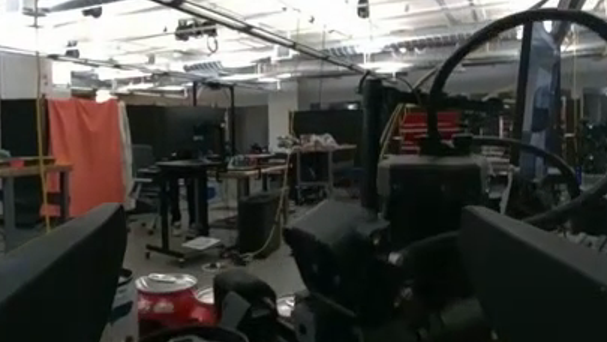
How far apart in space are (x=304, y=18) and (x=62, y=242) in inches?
214.99

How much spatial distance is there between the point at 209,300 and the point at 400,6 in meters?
5.316

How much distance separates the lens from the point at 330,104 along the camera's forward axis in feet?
18.389

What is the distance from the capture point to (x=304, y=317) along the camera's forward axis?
25.9 cm

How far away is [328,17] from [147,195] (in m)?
2.899

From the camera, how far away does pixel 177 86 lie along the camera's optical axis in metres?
5.372

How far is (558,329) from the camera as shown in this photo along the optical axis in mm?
84

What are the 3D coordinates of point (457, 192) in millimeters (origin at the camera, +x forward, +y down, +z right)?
(274, 11, 82)

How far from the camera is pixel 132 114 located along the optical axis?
5.384m

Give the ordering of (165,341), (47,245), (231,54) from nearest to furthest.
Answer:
1. (47,245)
2. (165,341)
3. (231,54)

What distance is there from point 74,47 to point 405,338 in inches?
221.72

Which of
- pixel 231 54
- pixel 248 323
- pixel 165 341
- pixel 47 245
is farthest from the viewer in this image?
pixel 231 54

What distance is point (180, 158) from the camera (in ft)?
14.226

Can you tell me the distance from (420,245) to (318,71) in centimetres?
536.6

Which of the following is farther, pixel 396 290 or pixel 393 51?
pixel 393 51

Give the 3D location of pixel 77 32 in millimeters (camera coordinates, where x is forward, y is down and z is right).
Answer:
(5018, -1523, -2490)

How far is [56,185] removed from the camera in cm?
417.6

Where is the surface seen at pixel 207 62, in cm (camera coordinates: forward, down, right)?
(536.6, -123.2, -109.2)

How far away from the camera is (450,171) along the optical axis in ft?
0.899

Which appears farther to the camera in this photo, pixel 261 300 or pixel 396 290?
pixel 261 300

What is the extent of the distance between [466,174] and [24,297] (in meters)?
0.245

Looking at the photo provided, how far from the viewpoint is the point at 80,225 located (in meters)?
0.087

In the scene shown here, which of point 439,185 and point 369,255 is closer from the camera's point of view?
point 369,255
